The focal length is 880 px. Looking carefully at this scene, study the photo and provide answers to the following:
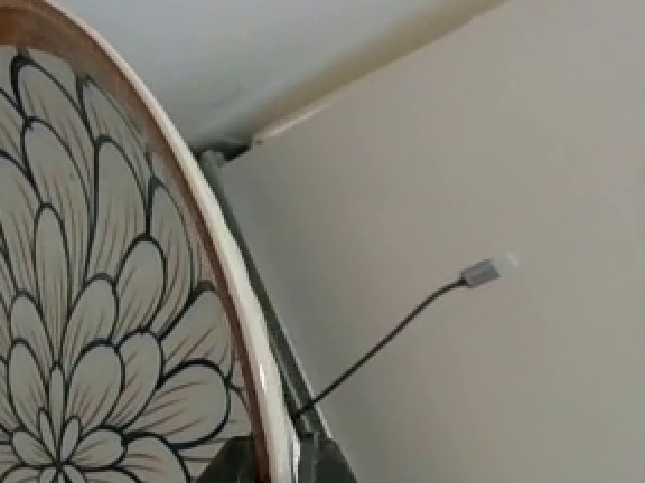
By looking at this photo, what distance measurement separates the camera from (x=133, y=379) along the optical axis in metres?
0.17

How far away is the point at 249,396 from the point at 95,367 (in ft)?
0.19

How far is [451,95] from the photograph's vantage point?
0.93 meters

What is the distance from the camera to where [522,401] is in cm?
88.3

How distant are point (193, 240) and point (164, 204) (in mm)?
11

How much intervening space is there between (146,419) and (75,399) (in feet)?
0.07

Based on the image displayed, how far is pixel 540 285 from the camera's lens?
88.5 cm

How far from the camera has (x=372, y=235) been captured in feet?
3.14

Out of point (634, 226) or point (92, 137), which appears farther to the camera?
point (634, 226)

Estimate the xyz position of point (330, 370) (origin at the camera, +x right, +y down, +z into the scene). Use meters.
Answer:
(0.009, 0.143, 0.964)

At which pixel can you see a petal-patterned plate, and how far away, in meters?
[23,405], 0.193 meters

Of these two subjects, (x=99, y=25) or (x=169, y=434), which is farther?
(x=99, y=25)

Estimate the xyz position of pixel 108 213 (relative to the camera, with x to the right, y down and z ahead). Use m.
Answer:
(-0.042, -0.005, 0.173)

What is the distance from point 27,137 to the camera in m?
0.18

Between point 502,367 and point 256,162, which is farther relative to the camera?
point 256,162

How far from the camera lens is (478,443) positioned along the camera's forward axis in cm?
89.7

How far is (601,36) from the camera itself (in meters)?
0.88

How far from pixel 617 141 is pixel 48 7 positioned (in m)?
0.78
